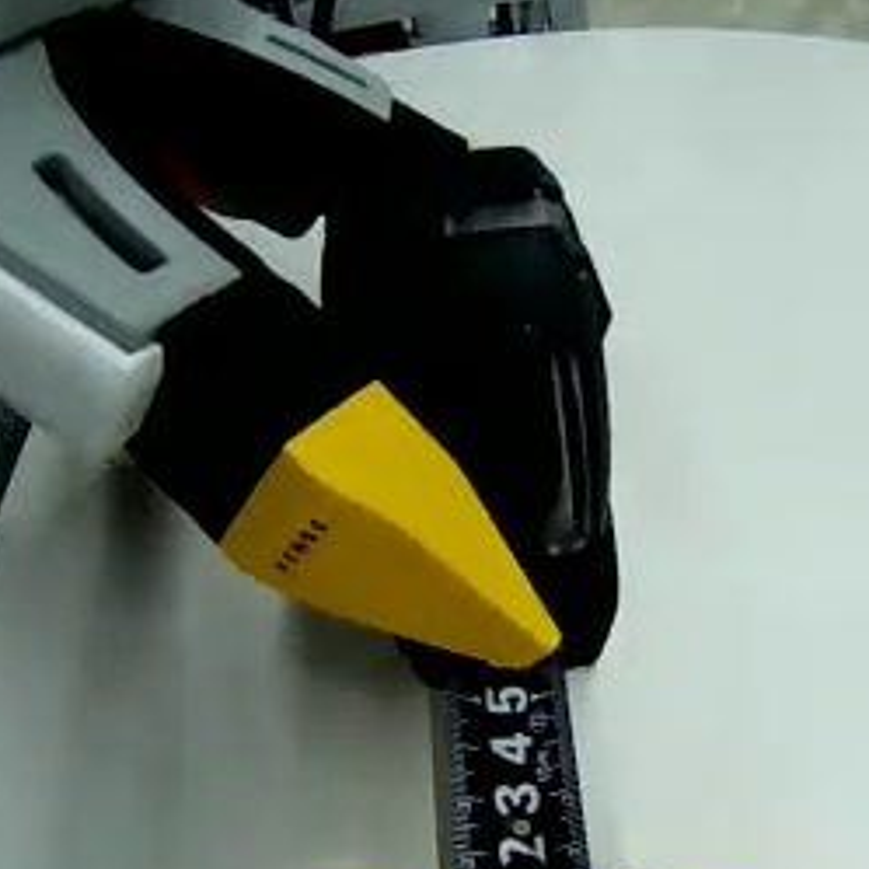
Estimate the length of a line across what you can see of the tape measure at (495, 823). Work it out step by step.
Real span ≈ 2.2 cm
Opposite edges: (449, 829), (581, 814)
Span in pixels = √((581 − 449)² + (829 − 814)²) = 133 px
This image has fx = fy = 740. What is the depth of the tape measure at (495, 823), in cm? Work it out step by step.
Depth = focal length × real span ÷ span in pixels = 740 × 2.2 ÷ 133 = 12.2 cm
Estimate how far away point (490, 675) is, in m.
0.136
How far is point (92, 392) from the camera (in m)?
0.083
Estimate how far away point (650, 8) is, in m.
2.583
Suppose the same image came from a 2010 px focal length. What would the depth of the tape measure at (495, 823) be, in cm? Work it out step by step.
Depth = focal length × real span ÷ span in pixels = 2010 × 2.2 ÷ 133 = 33.2 cm
